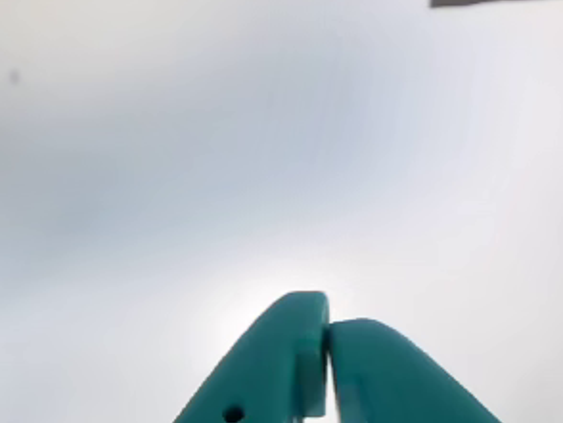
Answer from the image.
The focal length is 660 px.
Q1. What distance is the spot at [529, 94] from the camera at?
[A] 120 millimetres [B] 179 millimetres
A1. [B] 179 millimetres

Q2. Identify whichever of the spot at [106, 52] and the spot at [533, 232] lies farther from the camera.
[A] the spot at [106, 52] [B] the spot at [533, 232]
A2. [B] the spot at [533, 232]

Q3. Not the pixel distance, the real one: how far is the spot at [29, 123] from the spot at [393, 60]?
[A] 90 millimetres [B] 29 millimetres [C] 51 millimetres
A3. [A] 90 millimetres

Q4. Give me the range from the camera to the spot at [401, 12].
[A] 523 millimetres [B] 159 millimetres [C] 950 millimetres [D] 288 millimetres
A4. [B] 159 millimetres

